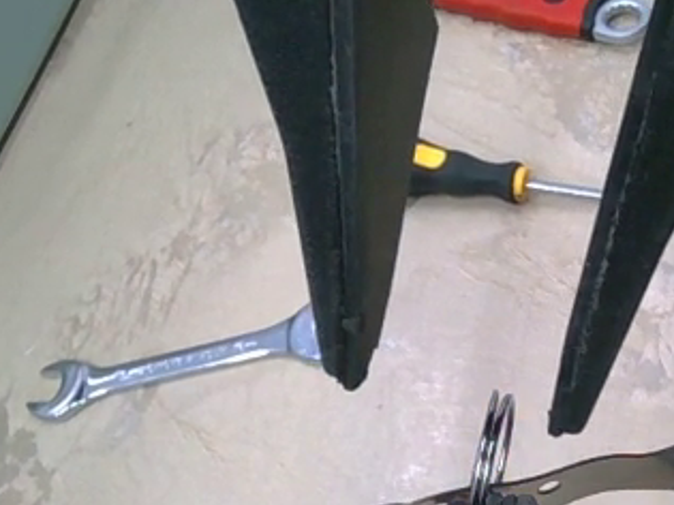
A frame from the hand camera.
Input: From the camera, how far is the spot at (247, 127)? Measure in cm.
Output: 56.3 cm.
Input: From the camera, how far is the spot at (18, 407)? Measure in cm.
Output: 50.5 cm.
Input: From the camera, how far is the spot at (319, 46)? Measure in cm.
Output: 10.1 cm.
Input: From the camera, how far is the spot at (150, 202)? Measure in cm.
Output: 55.7 cm.
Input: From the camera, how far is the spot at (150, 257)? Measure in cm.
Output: 53.1 cm.
